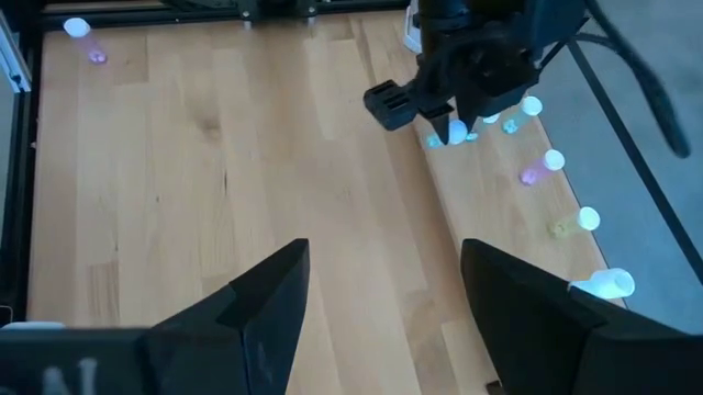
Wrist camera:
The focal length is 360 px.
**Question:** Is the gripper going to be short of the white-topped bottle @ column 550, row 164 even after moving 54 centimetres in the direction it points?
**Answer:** no

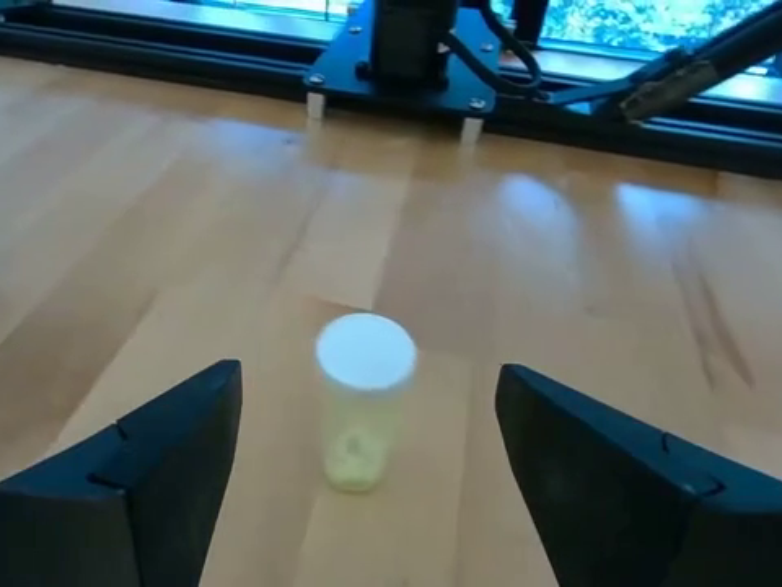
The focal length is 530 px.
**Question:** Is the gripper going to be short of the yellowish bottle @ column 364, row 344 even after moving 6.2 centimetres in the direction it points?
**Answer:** no

